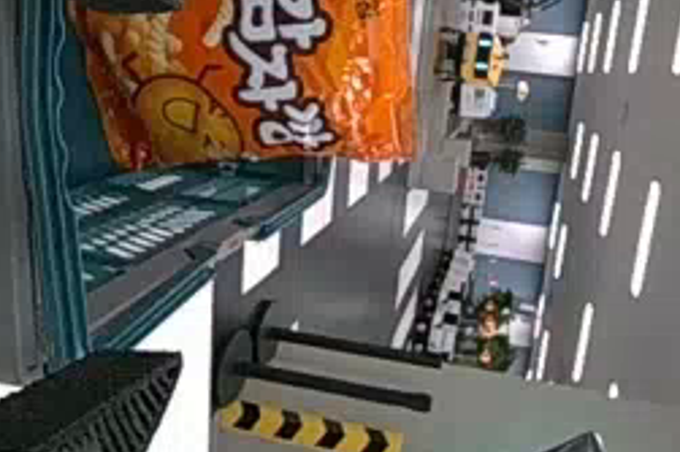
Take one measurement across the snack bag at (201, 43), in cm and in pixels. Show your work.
Physical size ≈ 21.1 cm
Edges: (89, 48), (408, 34)
Size in the image = √((408 − 89)² + (48 − 34)²) = 319 px
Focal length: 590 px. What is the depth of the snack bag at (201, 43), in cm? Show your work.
Distance = focal length × physical size / size in the image = 590 × 21.1 / 319 = 39.0 cm
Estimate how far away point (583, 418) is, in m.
2.779
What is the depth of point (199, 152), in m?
0.414
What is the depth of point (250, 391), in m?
2.630
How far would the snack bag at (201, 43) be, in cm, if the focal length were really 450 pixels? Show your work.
Distance = focal length × physical size / size in the image = 450 × 21.1 / 319 = 29.8 cm
